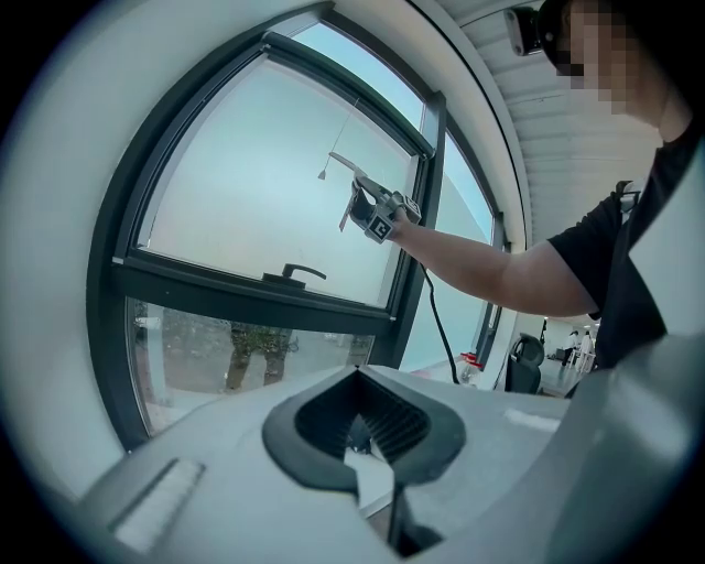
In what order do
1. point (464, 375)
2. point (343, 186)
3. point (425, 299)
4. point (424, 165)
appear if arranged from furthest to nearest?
point (464, 375) → point (425, 299) → point (424, 165) → point (343, 186)

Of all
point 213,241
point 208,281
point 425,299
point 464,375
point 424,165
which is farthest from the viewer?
point 464,375

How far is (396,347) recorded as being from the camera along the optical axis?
2.012 ft

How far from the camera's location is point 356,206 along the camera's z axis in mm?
391

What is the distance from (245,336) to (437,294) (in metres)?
0.957

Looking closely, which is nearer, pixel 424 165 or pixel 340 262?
pixel 340 262

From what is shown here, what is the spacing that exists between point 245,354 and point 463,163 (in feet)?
6.108

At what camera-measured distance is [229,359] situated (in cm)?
41.0

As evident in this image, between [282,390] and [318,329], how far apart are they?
406 mm

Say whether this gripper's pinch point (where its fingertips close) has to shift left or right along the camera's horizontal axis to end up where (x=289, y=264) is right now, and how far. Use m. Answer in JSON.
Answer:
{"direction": "left", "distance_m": 0.188}

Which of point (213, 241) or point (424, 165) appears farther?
point (424, 165)

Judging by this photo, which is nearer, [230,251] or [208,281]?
[208,281]

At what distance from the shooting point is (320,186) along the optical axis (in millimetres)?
458

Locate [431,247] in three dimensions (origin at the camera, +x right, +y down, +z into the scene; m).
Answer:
(0.162, -0.076, 0.332)

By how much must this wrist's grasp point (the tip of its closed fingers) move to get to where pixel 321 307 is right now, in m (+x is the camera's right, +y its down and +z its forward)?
(-0.103, 0.016, 0.344)

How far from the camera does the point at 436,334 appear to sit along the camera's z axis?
99.9cm

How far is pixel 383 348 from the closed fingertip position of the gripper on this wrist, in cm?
58.8

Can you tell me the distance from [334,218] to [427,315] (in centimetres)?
72.7

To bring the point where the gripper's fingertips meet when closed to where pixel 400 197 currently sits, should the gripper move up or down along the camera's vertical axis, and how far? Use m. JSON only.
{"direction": "up", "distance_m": 0.266}

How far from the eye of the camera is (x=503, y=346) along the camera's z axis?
2.006 metres

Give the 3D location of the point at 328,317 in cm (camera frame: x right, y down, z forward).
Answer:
(-7.7, 10.2, 47.7)

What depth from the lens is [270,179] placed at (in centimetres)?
37.8

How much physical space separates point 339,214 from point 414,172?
1.438 ft

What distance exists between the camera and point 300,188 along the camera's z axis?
1.401 ft

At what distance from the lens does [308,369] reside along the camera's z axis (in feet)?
1.861

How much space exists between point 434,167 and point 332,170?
49.5 cm

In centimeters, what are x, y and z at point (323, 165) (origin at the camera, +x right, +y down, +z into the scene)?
(-10.0, -36.7, 45.1)
